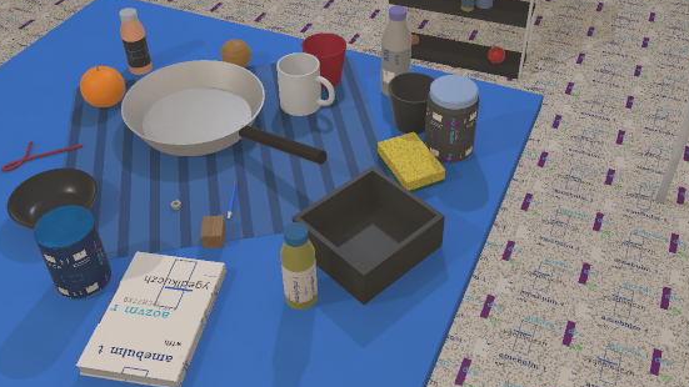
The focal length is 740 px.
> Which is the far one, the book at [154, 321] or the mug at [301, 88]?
the mug
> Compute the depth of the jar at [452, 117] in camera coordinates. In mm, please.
1121 millimeters
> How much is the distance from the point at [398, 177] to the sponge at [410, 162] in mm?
31 millimeters
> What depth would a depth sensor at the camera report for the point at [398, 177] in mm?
1150 millimeters
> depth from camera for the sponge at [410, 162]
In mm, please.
1151 millimeters
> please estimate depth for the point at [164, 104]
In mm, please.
1311 millimeters
